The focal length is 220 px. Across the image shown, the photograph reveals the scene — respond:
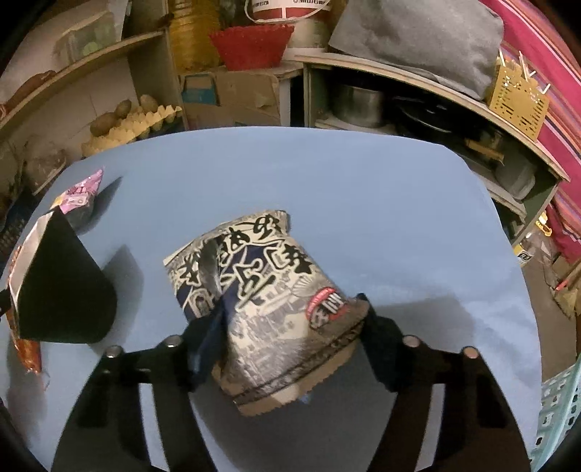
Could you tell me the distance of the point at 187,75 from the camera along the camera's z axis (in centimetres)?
45.5

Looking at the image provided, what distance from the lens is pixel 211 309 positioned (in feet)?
0.329

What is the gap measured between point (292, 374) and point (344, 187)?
14.4cm

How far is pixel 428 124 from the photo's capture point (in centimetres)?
43.1

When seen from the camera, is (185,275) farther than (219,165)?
No

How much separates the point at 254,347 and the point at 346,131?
0.239 meters

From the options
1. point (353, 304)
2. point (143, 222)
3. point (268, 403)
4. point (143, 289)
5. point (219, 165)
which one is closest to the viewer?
point (268, 403)

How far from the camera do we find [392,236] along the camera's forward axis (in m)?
0.147

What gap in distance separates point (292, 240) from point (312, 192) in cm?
6.6

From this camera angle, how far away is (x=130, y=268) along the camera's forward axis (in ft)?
0.439

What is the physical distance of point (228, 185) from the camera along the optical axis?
0.596ft

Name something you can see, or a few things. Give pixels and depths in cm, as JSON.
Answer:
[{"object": "black-and-white snack bag", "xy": [261, 291], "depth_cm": 10.2}]

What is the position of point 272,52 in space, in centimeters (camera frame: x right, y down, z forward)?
(-4.8, -47.2, 42.2)

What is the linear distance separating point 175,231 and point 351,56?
2.327ft

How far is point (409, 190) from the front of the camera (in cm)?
17.5

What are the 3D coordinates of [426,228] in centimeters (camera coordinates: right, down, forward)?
(10.4, -0.7, 15.0)

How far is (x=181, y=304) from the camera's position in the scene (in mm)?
109

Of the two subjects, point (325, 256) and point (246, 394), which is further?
point (325, 256)
